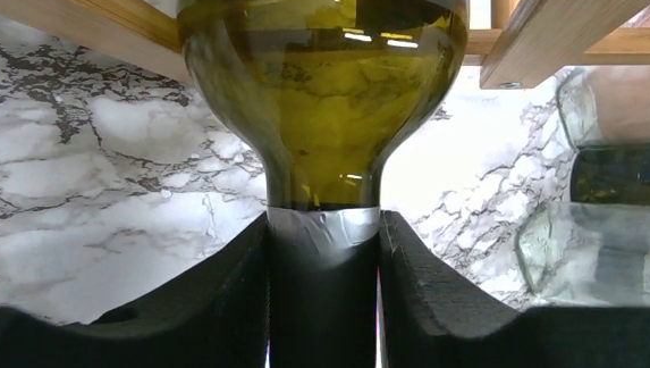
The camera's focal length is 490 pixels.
Between pixel (x=238, y=322) and pixel (x=644, y=158), which is at greater depth?
Pixel (x=644, y=158).
How far away does pixel (x=567, y=13) sit from the point where this was shot?
8.8 cm.
Pixel (x=107, y=174) nearer to the lens than pixel (x=160, y=35)? Yes or no?
No.
Could you estimate how far pixel (x=148, y=128) is from the camera?
17.9 cm.
How far into the scene is pixel (x=30, y=56), counting from the camera?
15.7 cm.
